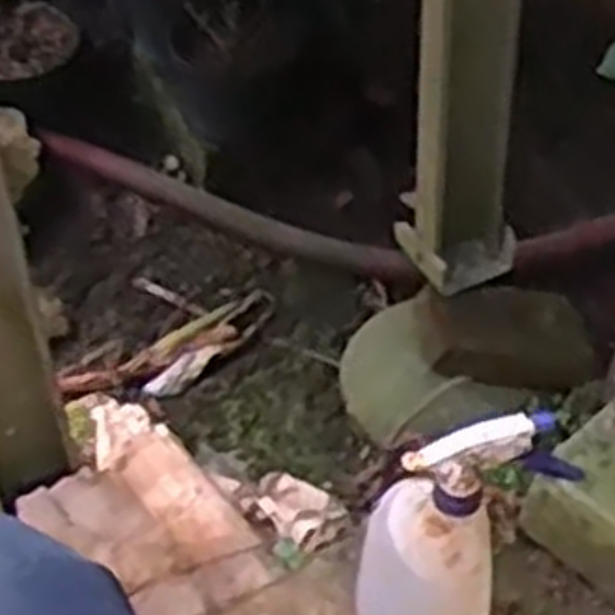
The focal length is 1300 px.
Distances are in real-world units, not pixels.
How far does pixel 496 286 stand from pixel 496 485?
200 millimetres

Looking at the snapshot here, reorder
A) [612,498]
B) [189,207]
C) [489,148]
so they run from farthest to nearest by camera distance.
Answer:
[189,207] > [489,148] > [612,498]

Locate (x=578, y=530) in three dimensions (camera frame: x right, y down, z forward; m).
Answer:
(0.204, 0.167, 0.969)

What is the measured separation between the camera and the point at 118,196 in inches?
52.17

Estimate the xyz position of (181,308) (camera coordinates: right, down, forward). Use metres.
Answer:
(-0.121, 0.000, 1.278)

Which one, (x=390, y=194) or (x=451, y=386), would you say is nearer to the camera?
(x=451, y=386)

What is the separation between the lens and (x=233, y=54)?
131.1 cm

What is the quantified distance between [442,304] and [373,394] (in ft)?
0.342

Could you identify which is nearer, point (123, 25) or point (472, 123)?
point (472, 123)

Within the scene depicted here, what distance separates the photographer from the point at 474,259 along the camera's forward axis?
1.129 m

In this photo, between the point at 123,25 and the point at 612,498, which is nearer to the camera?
the point at 612,498

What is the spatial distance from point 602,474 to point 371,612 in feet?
0.721

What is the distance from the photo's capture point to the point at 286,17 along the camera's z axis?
1322mm

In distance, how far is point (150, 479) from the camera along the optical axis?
1.032 m

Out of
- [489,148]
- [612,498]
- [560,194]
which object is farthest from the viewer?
[560,194]

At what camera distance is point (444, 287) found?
1.131 meters

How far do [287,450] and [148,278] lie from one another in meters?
0.234

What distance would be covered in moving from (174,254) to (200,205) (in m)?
0.072

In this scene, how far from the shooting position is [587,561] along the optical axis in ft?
3.157

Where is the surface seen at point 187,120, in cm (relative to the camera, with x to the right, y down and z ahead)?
(-12.2, -19.1, 132.8)

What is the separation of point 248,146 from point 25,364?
1.484ft

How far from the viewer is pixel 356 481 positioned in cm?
117.1

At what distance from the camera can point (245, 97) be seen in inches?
52.30
